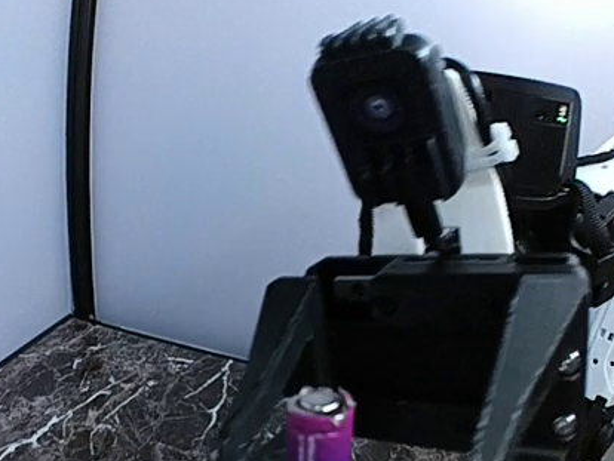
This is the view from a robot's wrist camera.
1. Quick one: the spot at pixel (254, 399) nearer the lens than the spot at pixel (593, 39)? Format: JSON
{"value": true}
2. Quick one: the spot at pixel (70, 255) nearer the lens than the spot at pixel (607, 280)? Format: JSON
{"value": false}
3. Quick one: the spot at pixel (200, 288) nearer the lens than the spot at pixel (123, 384)? Format: JSON
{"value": false}
4. What distance is the spot at pixel (193, 114) from the camera at? Use cm. No need to be exact. Format: JSON
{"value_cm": 73}
